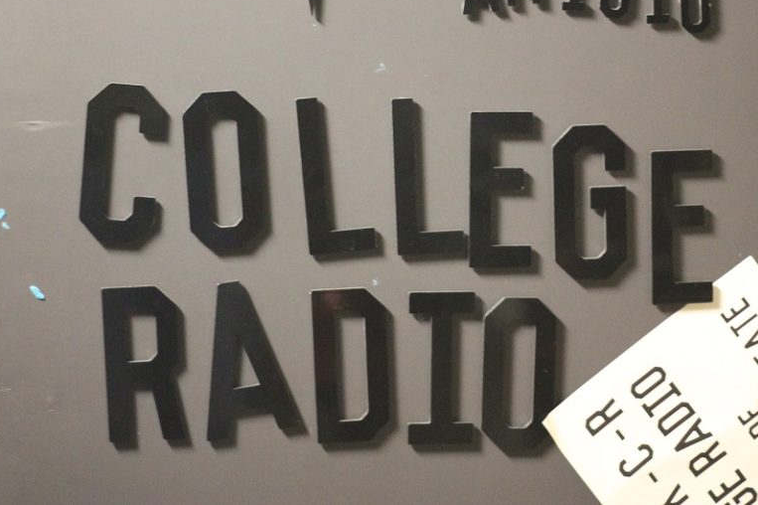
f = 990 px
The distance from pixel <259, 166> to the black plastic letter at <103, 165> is 12.3 cm.
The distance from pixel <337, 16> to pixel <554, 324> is 30.1 cm.
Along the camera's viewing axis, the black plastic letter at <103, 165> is 78.3 cm out.
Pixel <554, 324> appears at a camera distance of 79.6 cm.
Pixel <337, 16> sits 78.2 cm from the camera.
